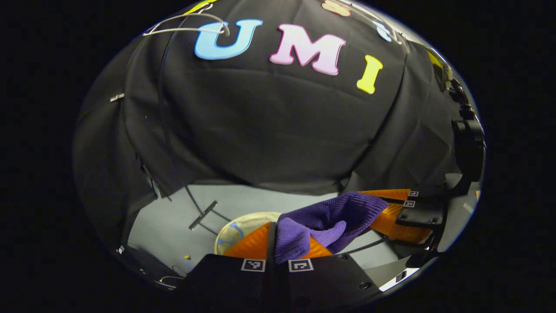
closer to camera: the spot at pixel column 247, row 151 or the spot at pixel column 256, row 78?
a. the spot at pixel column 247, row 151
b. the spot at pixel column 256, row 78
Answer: b
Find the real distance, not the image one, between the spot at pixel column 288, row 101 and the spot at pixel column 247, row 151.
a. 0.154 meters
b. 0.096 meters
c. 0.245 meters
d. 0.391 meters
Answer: d
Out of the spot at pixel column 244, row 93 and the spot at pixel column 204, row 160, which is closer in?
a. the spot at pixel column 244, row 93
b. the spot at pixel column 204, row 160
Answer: a
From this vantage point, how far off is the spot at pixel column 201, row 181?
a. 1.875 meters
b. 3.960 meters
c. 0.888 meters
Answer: c
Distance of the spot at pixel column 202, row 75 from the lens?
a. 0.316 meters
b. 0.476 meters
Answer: b
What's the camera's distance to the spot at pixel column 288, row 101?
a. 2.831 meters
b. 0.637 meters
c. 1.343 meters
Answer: b
